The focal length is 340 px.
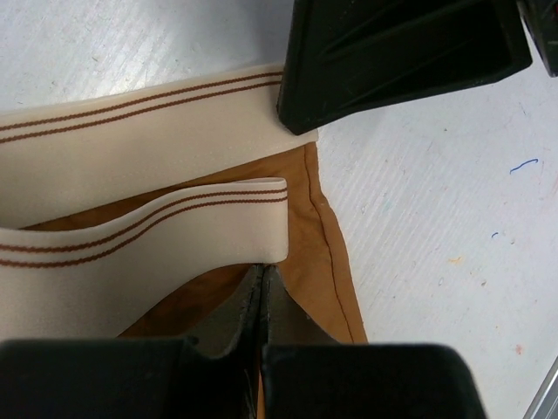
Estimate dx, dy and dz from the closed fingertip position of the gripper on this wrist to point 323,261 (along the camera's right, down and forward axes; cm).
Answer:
(2.7, -0.1, 1.1)

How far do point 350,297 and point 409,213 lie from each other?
5.3 cm

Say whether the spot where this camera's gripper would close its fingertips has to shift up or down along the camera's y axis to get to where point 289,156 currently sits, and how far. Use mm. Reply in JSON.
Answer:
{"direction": "up", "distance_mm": 48}

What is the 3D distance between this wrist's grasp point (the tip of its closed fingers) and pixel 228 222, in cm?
2.8

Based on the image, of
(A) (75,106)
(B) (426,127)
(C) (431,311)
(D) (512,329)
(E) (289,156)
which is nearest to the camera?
(A) (75,106)

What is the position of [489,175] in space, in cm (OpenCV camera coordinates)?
(11.8, -2.1, 19.4)

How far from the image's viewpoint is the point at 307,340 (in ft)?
0.239

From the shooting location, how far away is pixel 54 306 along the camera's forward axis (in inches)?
4.66

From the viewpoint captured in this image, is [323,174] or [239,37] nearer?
[239,37]

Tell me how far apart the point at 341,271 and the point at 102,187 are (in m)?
0.109

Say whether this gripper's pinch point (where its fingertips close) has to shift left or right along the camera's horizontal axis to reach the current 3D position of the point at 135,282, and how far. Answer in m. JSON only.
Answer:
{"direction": "left", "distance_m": 0.049}

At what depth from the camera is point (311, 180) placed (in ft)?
0.495

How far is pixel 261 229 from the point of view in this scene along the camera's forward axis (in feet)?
0.459

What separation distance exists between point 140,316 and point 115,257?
26mm

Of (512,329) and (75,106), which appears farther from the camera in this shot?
(512,329)

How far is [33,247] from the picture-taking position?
0.371ft

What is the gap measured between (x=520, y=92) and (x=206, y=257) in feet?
0.633

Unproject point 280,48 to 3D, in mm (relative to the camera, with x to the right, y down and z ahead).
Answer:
(-2, -66, 136)

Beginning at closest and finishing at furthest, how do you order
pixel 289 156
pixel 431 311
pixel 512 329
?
pixel 289 156
pixel 431 311
pixel 512 329

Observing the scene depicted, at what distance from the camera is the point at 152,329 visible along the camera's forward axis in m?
0.137

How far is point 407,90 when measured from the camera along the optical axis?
10.3cm

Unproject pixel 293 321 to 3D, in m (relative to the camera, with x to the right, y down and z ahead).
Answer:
(0.002, 0.027, 0.085)

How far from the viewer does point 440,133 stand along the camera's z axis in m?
0.175

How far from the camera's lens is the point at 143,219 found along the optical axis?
12.6cm

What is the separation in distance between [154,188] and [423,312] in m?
0.161

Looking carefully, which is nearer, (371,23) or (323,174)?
(371,23)

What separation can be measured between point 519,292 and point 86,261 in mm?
253
